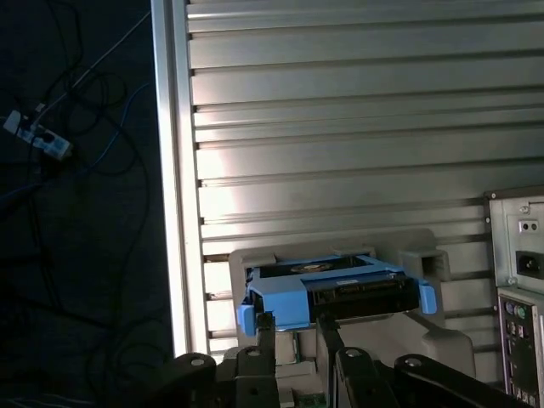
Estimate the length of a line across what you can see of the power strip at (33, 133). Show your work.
Actual size ≈ 24.4 cm
Edges: (6, 117), (69, 155)
Size in the image = √((69 − 6)² + (155 − 117)²) = 74 px
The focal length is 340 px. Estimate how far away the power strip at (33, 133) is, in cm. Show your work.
Depth = focal length × actual size / size in the image = 340 × 24.4 / 74 = 112.1 cm
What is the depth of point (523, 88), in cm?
36.8
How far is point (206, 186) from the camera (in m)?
0.357
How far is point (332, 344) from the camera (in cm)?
12.5
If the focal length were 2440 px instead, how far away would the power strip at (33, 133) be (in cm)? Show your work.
Depth = focal length × actual size / size in the image = 2440 × 24.4 / 74 = 804.5 cm
